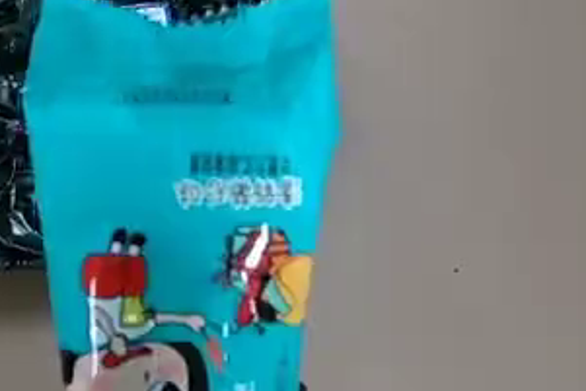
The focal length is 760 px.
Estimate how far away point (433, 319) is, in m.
0.57
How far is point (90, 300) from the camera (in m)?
0.11
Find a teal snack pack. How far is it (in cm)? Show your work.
Position in the image: (183, 139)
Endpoints: (53, 304), (306, 298)
Size in the image = √((306 − 53)² + (304 − 298)²) = 253 px
True size ≈ 3.8 cm
Depth = focal length × true size ÷ size in the image = 760 × 3.8 ÷ 253 = 11.4 cm
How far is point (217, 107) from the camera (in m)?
0.11
